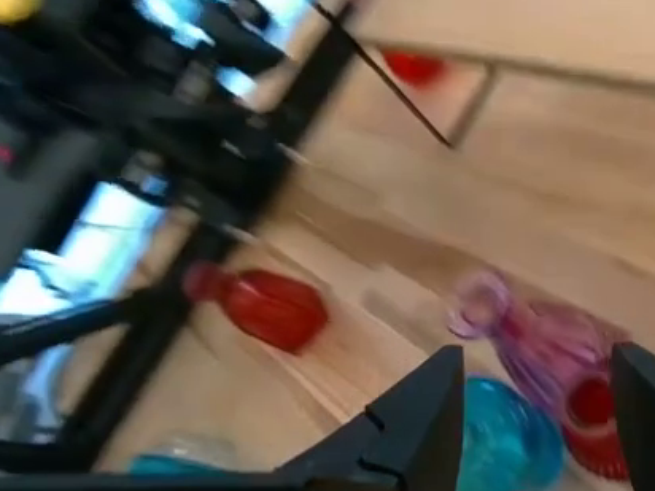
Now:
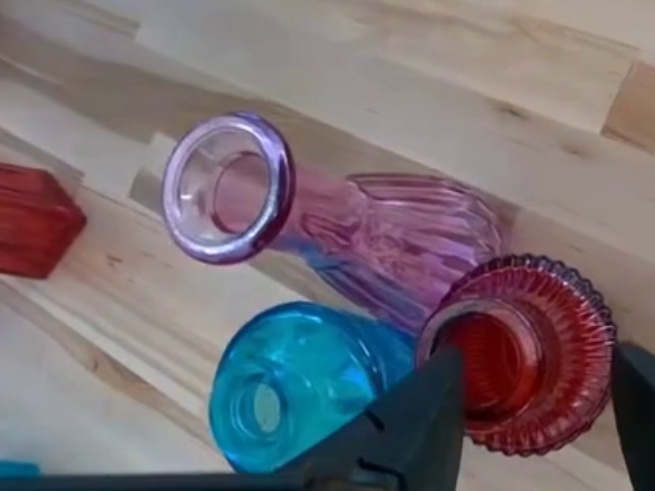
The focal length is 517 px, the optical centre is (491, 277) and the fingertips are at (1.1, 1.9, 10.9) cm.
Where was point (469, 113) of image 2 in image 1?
[600, 266]
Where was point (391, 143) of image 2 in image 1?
[544, 282]
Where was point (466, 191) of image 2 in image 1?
[593, 318]
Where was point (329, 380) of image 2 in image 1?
[494, 433]
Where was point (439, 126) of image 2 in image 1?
[578, 273]
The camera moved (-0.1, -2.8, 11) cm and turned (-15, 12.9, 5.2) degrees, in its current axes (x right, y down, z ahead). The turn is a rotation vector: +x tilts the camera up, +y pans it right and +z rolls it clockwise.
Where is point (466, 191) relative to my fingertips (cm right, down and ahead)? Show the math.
Same point in image 1: (593, 318)
Lens distortion: small
Corrected for the turn = (593, 318) rotated by (15, -12.9, -5.2) degrees = (473, 177)
Parallax in y = 177 - 191 = -14 px
Pixels from centre = 177 - 277 = -100 px
Depth = (focal length * move down - pixels from centre * move ahead) / parallax = (517 * (-2.8) - (-100) * 11) / (-14) = (-1447.6 - (-1100)) / (-14) = -347.6 / (-14) = 24.8 cm
Right of the camera = (x - centre x) * depth / focal length = (466 - 491) * 24.8 / 517 = -1.2 cm
Down from the camera = (y - centre y) * depth / focal length = (191 - 277) * 24.8 / 517 = -4.1 cm
Offset = (right, down, depth) - fingertips = (-1.2, -4.1, 24.8) - (1.1, 1.9, 10.9) = (-2.3, -6.0, 13.9) cm
If I closed now, would that point be between the fingertips? no
